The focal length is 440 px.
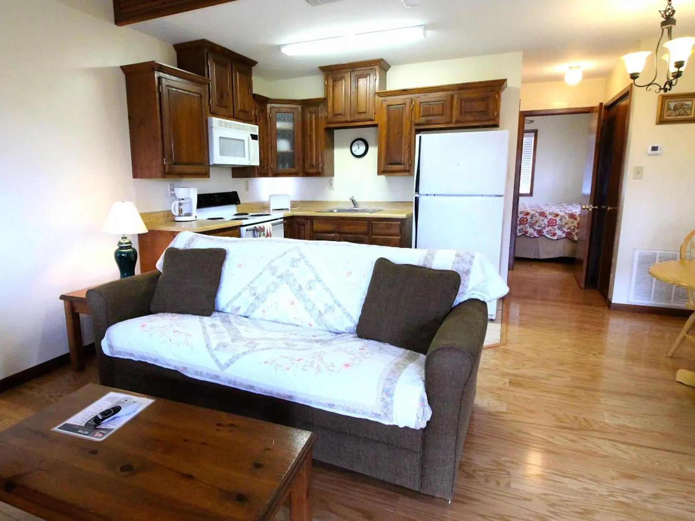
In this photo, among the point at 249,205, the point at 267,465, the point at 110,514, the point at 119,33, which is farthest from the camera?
the point at 249,205

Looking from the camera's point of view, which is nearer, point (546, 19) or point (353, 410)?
point (353, 410)

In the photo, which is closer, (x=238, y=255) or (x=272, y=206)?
(x=238, y=255)

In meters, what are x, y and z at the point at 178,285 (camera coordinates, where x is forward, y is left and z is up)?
(2.39, 0.95, -0.14)

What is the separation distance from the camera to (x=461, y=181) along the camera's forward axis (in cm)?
402

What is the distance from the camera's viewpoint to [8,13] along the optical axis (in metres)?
2.33

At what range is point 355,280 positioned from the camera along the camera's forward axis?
7.45 feet

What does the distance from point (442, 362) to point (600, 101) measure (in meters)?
5.34

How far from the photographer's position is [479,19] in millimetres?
3415

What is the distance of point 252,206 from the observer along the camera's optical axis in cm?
495

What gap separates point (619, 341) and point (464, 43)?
2755mm

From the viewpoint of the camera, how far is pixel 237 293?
245 cm

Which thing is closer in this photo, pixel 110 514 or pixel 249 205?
pixel 110 514

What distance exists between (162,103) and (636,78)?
10.7 ft

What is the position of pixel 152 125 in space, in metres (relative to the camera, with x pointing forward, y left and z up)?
(3.16, 1.45, 1.00)

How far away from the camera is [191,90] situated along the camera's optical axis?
345 cm

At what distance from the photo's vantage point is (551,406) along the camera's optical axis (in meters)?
2.50

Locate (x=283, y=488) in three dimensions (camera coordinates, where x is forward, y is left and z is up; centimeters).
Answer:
(114, 17, -60)

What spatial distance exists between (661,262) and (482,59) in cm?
259

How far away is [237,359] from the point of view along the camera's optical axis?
186cm

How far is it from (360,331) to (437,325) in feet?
1.19

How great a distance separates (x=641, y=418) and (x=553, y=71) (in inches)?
163

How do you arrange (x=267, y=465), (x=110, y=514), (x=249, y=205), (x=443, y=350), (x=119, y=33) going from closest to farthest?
(x=110, y=514), (x=267, y=465), (x=443, y=350), (x=119, y=33), (x=249, y=205)
